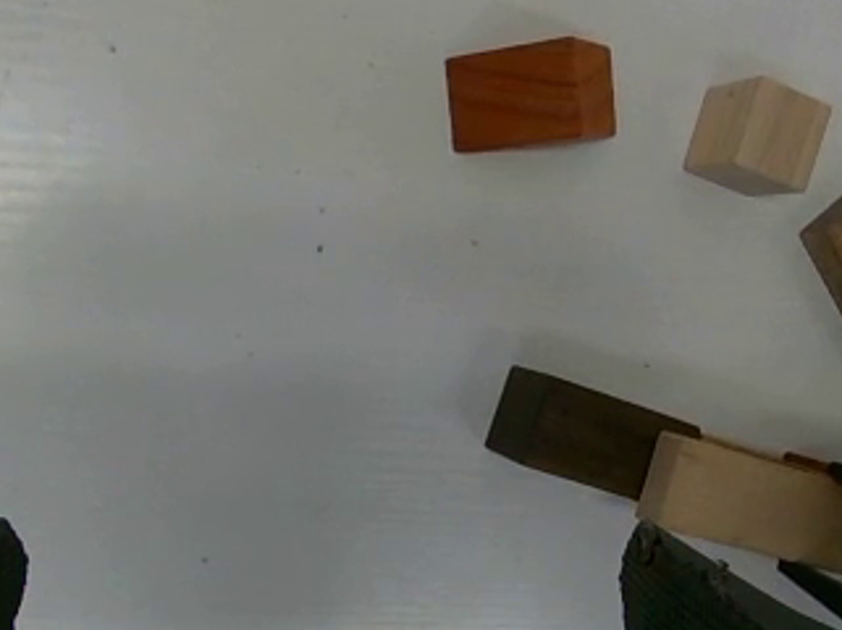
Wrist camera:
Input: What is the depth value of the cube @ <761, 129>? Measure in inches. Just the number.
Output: 13
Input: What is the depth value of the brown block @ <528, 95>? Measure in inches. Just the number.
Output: 12
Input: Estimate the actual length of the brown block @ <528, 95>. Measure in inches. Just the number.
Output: 2
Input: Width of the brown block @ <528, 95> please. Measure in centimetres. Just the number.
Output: 3
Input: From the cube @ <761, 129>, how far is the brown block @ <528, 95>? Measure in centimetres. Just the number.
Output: 8
